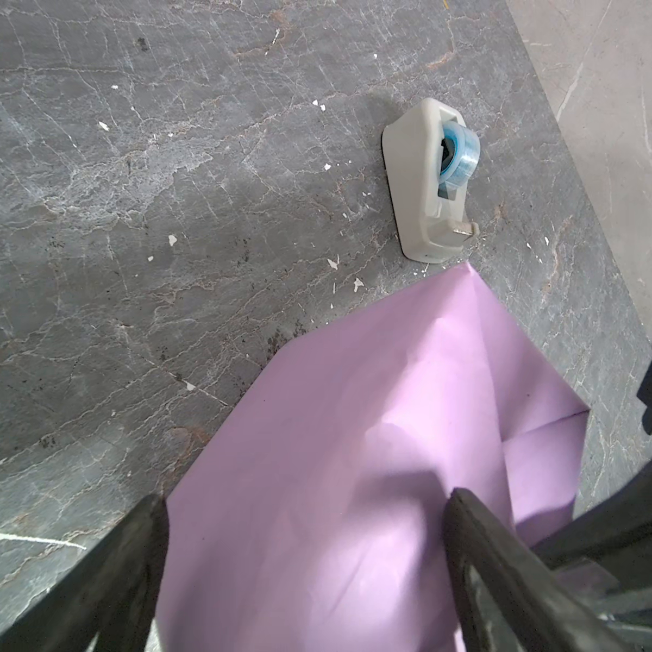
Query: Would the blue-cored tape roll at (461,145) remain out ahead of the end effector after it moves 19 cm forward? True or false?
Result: true
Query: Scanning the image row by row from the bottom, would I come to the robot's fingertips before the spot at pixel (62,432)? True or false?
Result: true
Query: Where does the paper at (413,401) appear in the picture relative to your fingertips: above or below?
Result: above
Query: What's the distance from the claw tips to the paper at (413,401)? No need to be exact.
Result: ~0.04 m
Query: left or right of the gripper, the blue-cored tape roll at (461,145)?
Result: right
